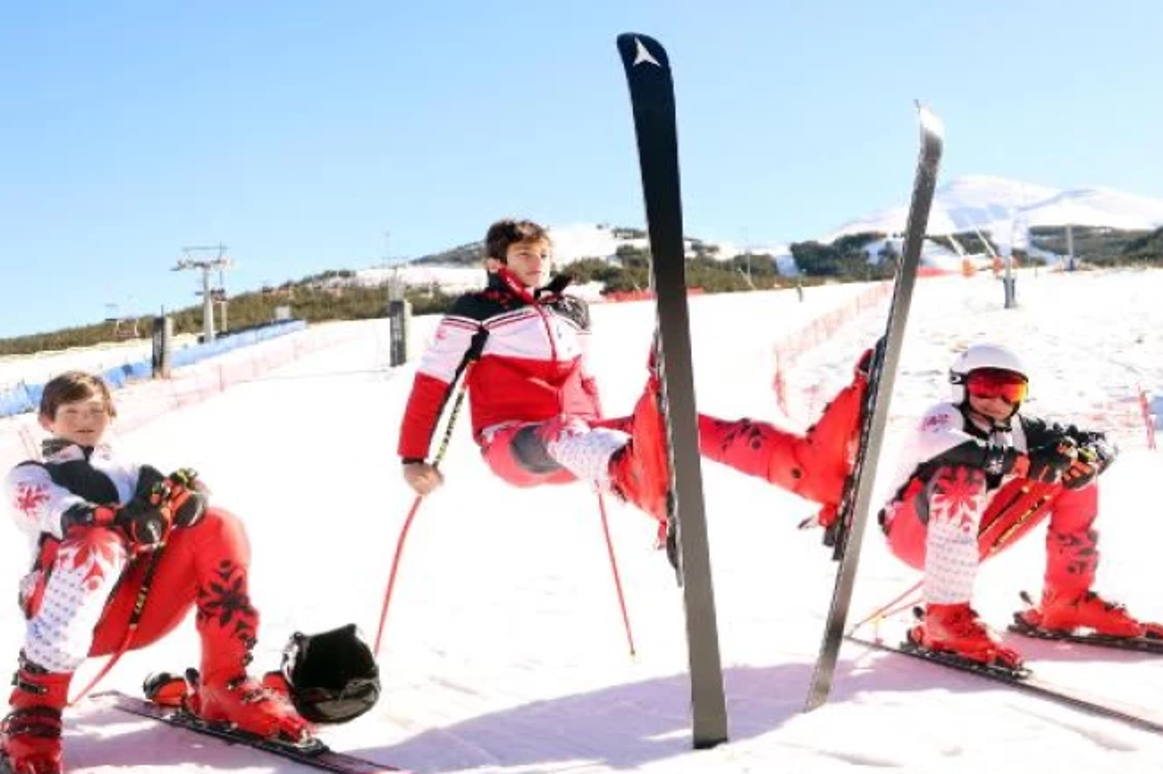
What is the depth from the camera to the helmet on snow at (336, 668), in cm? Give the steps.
Edge pixels: (279, 671), (379, 671)
Physical size across the view ≈ 29.6 cm
Size in the image = 379 − 279 = 100 px
Focal length ≈ 1120 px
Depth = focal length × physical size / size in the image = 1120 × 29.6 / 100 = 331.5 cm
